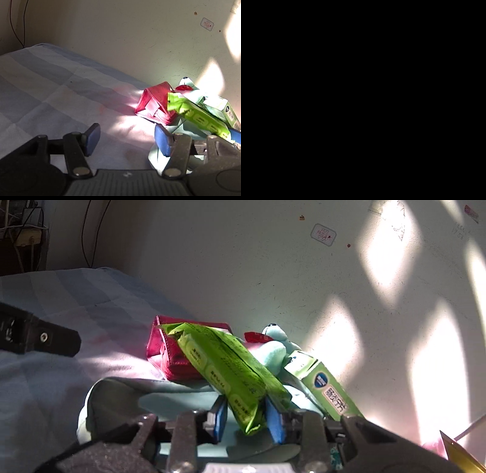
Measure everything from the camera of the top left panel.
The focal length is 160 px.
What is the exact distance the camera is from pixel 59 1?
35.9 cm

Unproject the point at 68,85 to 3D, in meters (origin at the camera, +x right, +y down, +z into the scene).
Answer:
(-0.099, -0.024, 0.282)

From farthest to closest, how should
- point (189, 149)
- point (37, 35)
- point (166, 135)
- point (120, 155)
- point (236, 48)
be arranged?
point (37, 35) > point (236, 48) > point (120, 155) > point (166, 135) > point (189, 149)

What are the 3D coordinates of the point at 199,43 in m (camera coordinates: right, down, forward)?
(0.200, -0.136, 0.339)

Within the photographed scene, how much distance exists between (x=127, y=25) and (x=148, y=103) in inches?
8.56

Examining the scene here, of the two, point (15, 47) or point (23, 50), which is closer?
point (23, 50)

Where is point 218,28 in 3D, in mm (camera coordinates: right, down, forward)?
(245, -174, 304)

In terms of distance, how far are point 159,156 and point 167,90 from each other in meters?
0.152

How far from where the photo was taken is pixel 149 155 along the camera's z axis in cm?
19.9

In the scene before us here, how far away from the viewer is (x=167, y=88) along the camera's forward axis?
1.001 ft

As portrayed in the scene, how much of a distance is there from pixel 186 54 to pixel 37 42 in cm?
45.6

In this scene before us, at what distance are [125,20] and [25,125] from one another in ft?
1.062

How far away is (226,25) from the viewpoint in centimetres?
29.4

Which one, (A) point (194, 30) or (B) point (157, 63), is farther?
(B) point (157, 63)

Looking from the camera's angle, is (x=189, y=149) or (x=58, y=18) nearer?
(x=189, y=149)

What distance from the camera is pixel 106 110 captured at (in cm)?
26.2

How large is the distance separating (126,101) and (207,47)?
0.827 ft

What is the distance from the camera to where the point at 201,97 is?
0.299 meters

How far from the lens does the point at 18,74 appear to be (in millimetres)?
249

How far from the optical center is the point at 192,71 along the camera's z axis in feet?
1.242

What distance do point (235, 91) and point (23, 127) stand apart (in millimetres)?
510

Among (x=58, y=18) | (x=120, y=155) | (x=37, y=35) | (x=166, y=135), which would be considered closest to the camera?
(x=166, y=135)

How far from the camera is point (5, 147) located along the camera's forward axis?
13.8 cm
